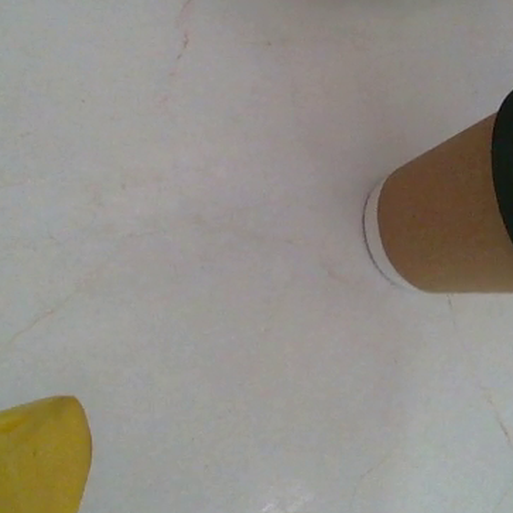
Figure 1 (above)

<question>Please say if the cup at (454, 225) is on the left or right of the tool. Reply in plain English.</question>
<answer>Right for the cup at (454, 225).</answer>
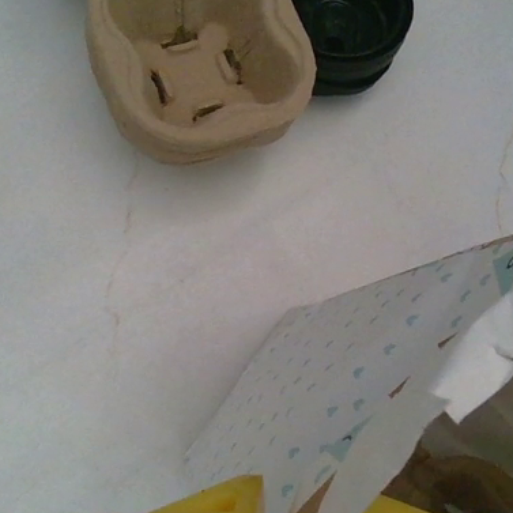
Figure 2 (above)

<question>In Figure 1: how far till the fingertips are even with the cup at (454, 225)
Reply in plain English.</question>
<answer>I'd say 127 mm.</answer>
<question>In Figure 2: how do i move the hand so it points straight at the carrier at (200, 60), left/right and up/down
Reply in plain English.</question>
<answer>Needs 47 mm to the left and 65 mm up to point at the carrier at (200, 60).</answer>
